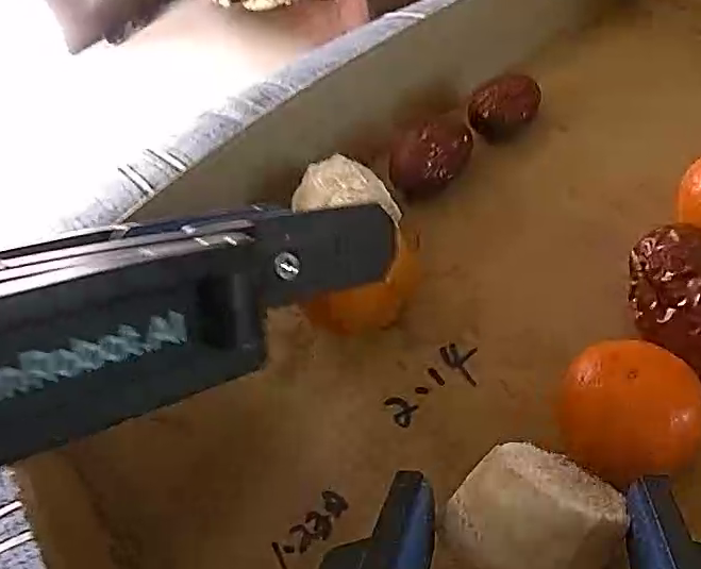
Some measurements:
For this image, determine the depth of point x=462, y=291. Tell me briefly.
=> Point x=462, y=291 lies at roughly 17.9 centimetres from the camera.
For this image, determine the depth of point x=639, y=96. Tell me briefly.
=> Point x=639, y=96 lies at roughly 21.7 centimetres from the camera.
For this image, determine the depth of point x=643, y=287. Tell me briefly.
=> Point x=643, y=287 lies at roughly 14.4 centimetres from the camera.
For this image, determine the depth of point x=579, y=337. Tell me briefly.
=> Point x=579, y=337 lies at roughly 15.8 centimetres from the camera.
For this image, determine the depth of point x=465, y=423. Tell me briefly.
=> Point x=465, y=423 lies at roughly 15.2 centimetres from the camera.
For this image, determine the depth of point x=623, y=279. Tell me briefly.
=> Point x=623, y=279 lies at roughly 16.6 centimetres from the camera.
